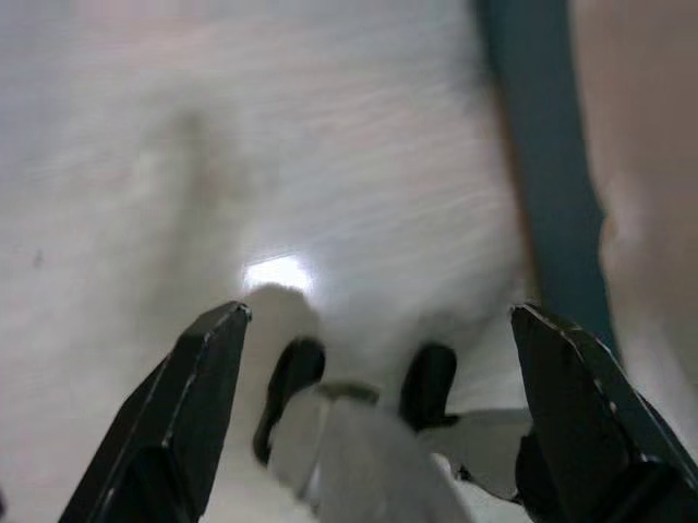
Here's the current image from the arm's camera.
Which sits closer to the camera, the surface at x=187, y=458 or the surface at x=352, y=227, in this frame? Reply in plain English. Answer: I'd say the surface at x=187, y=458.
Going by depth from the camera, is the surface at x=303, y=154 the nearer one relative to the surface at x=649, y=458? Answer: No
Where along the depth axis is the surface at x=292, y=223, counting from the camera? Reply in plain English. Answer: Depth: 628 mm.
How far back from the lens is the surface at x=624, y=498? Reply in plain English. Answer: The camera is 69 mm from the surface at x=624, y=498.
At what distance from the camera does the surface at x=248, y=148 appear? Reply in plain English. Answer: It's roughly 625 mm from the lens.
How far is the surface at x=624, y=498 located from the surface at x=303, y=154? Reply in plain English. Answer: Somewhere around 613 mm.
